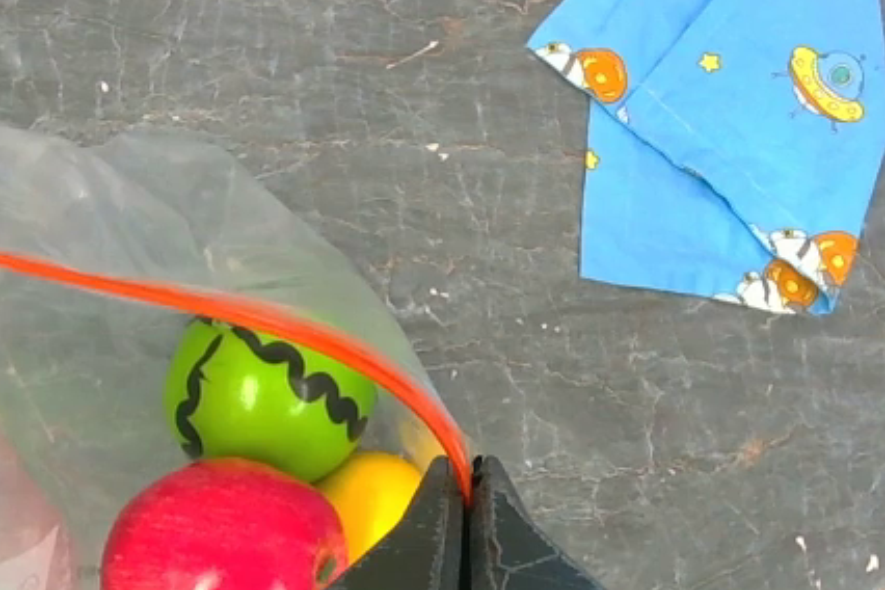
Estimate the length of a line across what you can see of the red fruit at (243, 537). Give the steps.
Real size ≈ 7.3 cm
Edge pixels: (109, 537), (343, 537)
Size in pixels = 343 - 109 = 234 px
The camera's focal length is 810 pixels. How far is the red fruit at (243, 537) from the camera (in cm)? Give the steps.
Depth = focal length × real size / size in pixels = 810 × 7.3 / 234 = 25.3 cm
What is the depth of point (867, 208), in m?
0.49
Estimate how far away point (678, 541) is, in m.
0.42
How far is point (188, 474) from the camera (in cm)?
26.3
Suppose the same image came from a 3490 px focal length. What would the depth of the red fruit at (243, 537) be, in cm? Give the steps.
Depth = focal length × real size / size in pixels = 3490 × 7.3 / 234 = 108.9 cm
